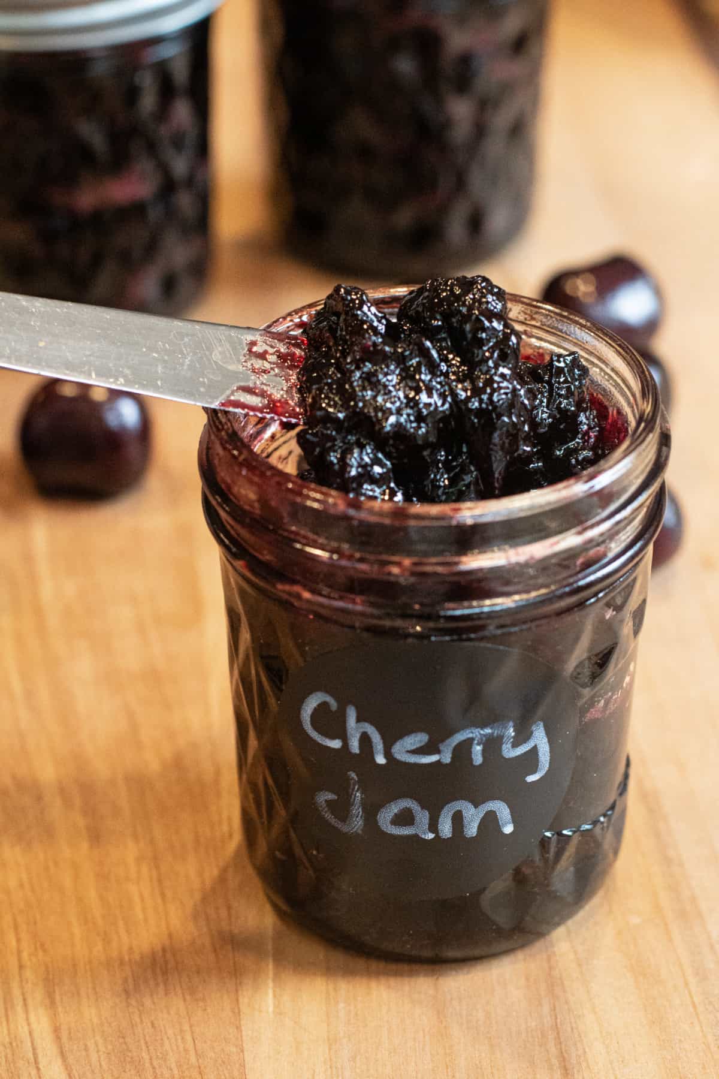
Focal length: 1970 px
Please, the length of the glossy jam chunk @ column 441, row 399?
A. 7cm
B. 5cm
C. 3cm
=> B
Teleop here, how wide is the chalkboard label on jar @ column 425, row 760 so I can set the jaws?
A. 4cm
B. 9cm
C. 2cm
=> A
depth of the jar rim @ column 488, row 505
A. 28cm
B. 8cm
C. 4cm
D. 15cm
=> A
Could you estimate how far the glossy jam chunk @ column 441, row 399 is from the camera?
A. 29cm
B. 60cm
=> A
